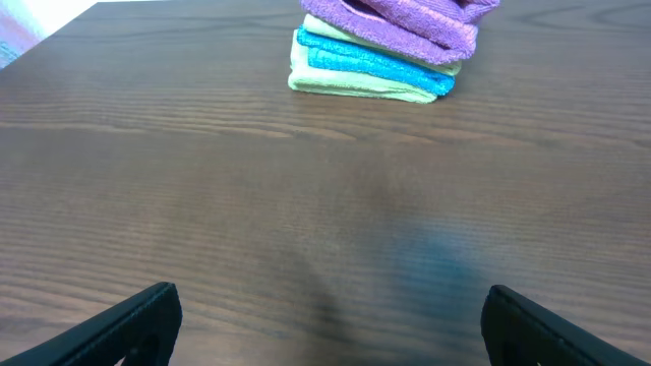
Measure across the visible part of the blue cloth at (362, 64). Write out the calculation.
Physical size ≈ 15.3 cm
Endpoints: (299, 43), (446, 93)
Apparent size = √((446 - 299)² + (93 - 43)²) = 155 px
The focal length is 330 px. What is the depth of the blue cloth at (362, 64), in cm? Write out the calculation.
Distance from the camera = focal length × physical size / apparent size = 330 × 15.3 / 155 = 32.6 cm
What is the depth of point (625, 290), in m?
0.204
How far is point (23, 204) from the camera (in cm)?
29.4
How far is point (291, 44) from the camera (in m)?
0.443
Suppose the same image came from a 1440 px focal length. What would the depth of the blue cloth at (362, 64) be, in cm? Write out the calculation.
Distance from the camera = focal length × physical size / apparent size = 1440 × 15.3 / 155 = 142.1 cm
